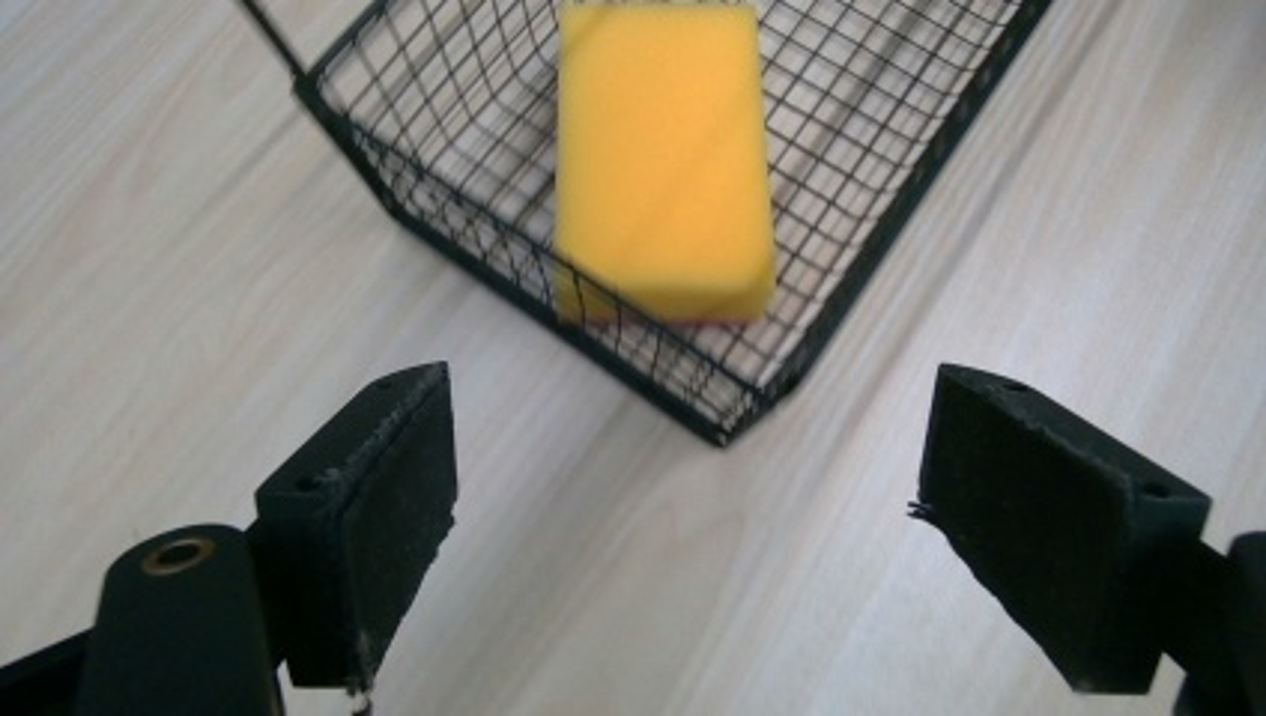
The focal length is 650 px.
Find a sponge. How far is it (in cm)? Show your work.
Pixel: (667, 159)
Edges: (556, 164), (765, 164)
Size in the image = 765 - 556 = 209 px
Physical size ~ 6.7 cm
Depth = focal length * physical size / size in the image = 650 * 6.7 / 209 = 20.8 cm
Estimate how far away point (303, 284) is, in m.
0.231
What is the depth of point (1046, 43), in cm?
25.8
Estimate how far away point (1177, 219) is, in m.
0.239
